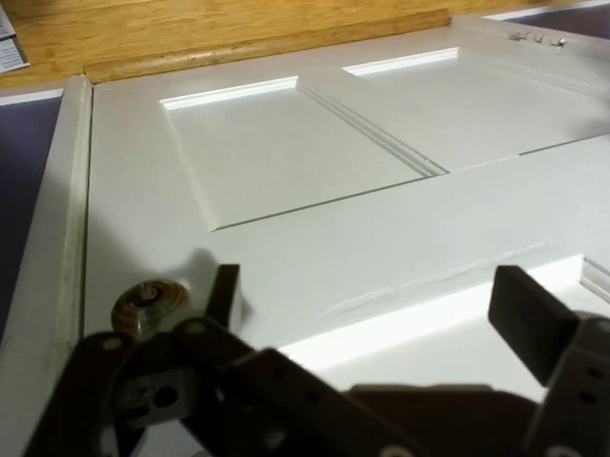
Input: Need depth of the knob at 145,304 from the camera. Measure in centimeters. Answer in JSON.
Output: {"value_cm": 29}
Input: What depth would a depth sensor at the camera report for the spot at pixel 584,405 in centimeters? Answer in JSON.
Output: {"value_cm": 9}
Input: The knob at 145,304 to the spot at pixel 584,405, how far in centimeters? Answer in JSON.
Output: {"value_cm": 26}
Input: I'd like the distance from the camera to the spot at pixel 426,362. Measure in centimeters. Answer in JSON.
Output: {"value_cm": 34}
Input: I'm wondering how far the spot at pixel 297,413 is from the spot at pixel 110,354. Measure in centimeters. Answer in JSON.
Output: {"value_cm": 5}
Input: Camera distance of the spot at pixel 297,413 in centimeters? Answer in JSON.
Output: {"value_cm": 8}
